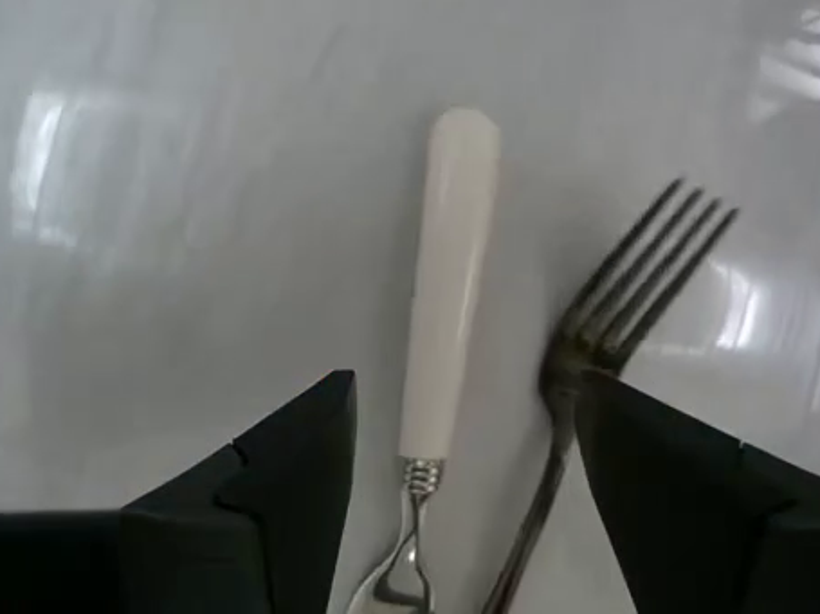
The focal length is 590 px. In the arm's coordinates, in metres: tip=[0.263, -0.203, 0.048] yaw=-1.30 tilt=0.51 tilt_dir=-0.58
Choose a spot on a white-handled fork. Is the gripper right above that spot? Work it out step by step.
White-handled fork: pixel (444, 290)
Spot straight below the gripper: (354, 355)
Gap right in the picture ~ 0.021 m
Gap up in the picture ~ 0.019 m
Picture right, in the arm's axes = (cos(yaw), sin(yaw)) = (cos(-1.30), sin(-1.30)) = (0.267, -0.964)
Picture up, in the arm's axes = (-sin(yaw), cos(yaw)) = (0.964, 0.267)
Move = gap right * picture right + gap up * picture up = 0.021 * (0.267, -0.964) + 0.019 * (0.964, 0.267) = (0.024, -0.015) m
New position = tip + move = (0.263, -0.203) + (0.024, -0.015) = (0.287, -0.218) m
Distance to move = sqrt(0.024**2 + (-0.015)**2) = 0.028 m
Lined up (within 0.02 m)? 0.028 >= 0.02, so no
